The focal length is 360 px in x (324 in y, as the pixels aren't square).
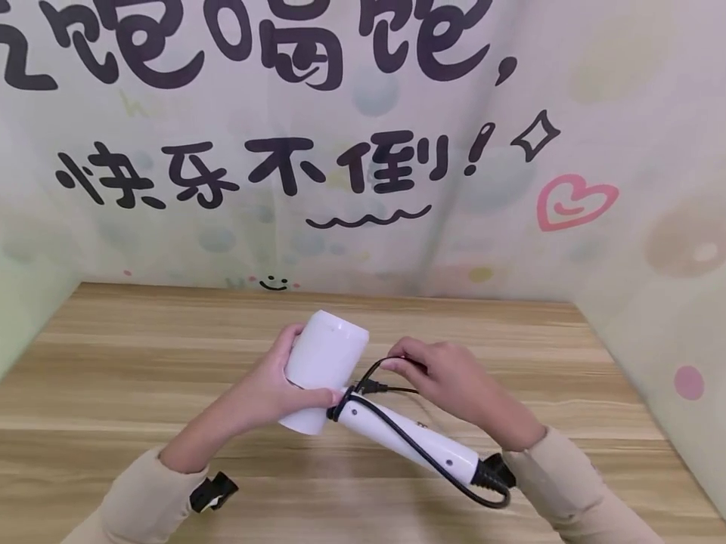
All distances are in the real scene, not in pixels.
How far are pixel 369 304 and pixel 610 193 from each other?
452mm

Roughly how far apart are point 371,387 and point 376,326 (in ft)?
0.448

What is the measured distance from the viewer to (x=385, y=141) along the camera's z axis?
1.576 feet

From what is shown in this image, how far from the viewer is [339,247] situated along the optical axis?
631 millimetres

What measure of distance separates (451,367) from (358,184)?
1.035ft

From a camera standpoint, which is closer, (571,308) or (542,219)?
(542,219)

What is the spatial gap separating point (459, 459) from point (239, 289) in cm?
53.1

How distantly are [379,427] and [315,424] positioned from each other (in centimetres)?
5.9

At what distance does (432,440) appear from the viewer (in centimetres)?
31.5

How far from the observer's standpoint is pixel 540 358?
26.27 inches

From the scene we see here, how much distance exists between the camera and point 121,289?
665mm

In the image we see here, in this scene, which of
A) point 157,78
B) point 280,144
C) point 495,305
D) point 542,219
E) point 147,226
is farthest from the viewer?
point 495,305

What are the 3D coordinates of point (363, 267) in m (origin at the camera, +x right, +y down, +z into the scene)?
(0.000, -0.009, 0.677)

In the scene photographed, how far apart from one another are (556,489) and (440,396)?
0.111 metres

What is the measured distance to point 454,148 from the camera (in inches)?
20.18

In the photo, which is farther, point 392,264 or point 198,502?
point 392,264

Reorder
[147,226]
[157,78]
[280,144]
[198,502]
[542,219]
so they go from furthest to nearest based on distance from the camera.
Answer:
[542,219] → [147,226] → [280,144] → [157,78] → [198,502]

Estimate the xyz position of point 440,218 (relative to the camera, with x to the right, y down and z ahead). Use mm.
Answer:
(126, -97, 605)

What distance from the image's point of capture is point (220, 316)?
0.648 m

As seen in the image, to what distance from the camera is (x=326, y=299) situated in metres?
0.723

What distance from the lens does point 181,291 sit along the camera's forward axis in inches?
27.00

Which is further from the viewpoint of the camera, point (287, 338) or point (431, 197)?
point (431, 197)

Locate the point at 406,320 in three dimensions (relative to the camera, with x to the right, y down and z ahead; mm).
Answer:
(83, 102, 699)
